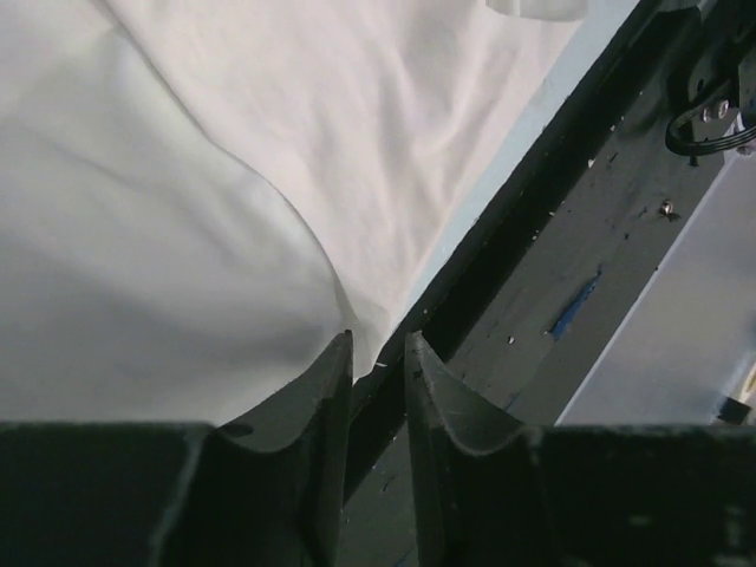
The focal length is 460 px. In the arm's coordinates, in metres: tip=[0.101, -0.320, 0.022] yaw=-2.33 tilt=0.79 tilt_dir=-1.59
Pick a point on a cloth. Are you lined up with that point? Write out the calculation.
Cloth: at (371, 109)
Going straight down, the gripper lands at: (350, 324)
Error right in the image ≈ 0.008 m
Error up in the image ≈ 0.070 m
Image right, in the arm's axes = (cos(yaw), sin(yaw)) = (cos(-2.33), sin(-2.33)) = (-0.688, -0.725)
Image up, in the arm's axes = (-sin(yaw), cos(yaw)) = (0.725, -0.688)
Move = error right * image right + error up * image up = 0.008 * (-0.688, -0.725) + 0.070 * (0.725, -0.688) = (0.045, -0.054) m
Goal = tip + move = (0.101, -0.320) + (0.045, -0.054) = (0.146, -0.374) m
Distance to move = sqrt(0.045^2 + (-0.054)^2) = 0.070 m
Lined up (within 0.02 m)? 0.070 >= 0.02, so no
